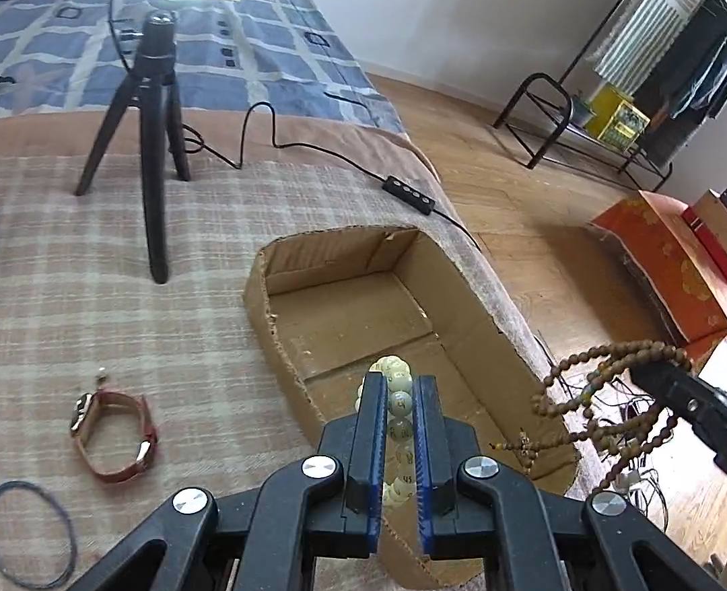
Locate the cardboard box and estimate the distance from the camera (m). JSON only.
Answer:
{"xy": [321, 259], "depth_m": 0.345}

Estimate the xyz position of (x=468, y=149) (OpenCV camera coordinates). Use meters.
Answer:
(0.411, -0.576, 1.533)

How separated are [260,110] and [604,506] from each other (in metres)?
0.597

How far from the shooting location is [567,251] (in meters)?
1.361

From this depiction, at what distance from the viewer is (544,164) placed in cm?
182.4

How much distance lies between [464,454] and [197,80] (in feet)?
2.106

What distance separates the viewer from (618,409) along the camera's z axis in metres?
0.946

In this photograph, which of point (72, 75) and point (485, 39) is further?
point (485, 39)

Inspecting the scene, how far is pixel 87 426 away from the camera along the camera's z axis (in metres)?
0.210

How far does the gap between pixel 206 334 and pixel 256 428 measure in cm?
8.1

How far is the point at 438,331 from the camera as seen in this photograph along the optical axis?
14.99 inches

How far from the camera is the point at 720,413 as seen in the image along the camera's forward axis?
114mm

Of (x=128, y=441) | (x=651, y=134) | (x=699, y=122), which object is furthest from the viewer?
(x=651, y=134)

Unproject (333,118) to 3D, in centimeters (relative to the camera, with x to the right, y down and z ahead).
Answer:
(-5.0, -27.6, 60.8)

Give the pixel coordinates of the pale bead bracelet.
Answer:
[396, 404]

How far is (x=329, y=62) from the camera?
0.768 meters

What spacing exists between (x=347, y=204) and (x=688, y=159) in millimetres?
2934

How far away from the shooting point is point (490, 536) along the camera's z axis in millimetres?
65

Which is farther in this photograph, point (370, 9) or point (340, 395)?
point (370, 9)
